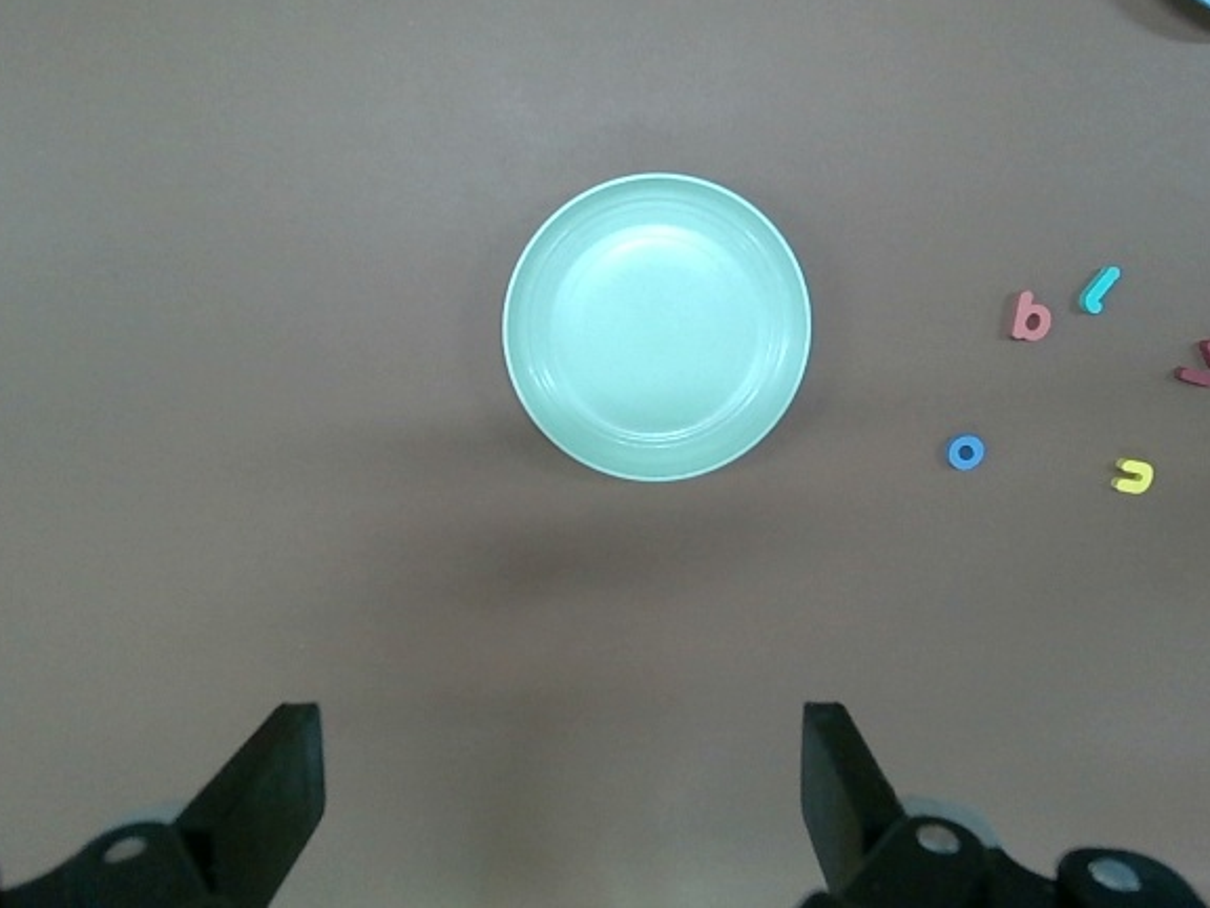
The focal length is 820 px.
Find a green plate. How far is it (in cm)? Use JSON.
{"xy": [658, 303], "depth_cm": 53.8}
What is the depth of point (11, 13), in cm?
49.2
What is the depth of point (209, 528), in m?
0.56
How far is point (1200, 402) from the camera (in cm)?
57.2
